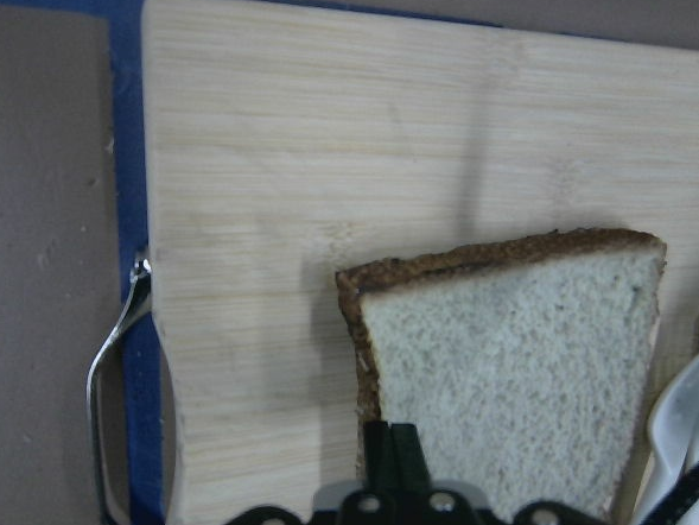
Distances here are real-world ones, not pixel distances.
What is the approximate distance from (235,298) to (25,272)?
0.05m

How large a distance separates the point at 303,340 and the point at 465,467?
0.07 m

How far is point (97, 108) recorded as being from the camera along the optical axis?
13.5 centimetres

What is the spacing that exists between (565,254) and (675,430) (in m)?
0.11

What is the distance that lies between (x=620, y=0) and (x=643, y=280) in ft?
0.29

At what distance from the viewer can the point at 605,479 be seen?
20.5 centimetres

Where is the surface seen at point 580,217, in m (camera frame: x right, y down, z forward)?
(0.076, -0.015, 0.180)

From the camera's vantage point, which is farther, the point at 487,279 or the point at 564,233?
the point at 564,233

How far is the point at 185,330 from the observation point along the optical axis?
0.15 m

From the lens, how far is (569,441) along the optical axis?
0.19 metres

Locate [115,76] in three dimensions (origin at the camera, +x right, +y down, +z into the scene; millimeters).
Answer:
(-57, -46, 135)

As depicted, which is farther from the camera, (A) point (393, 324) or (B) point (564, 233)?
(B) point (564, 233)

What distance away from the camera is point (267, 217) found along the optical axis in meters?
0.15

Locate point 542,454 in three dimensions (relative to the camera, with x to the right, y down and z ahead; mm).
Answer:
(65, 65, 187)

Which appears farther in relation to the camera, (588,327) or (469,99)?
(588,327)

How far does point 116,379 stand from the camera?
0.16 m

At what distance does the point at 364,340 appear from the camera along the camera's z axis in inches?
5.89

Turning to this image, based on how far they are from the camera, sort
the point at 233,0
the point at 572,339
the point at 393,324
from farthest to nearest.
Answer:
the point at 572,339 > the point at 393,324 > the point at 233,0

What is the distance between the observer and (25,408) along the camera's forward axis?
150mm

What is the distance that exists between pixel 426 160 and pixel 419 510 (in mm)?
91

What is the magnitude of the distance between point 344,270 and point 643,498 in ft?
0.55

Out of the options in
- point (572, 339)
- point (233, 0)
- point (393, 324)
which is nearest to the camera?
point (233, 0)

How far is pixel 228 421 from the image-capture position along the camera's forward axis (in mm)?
159
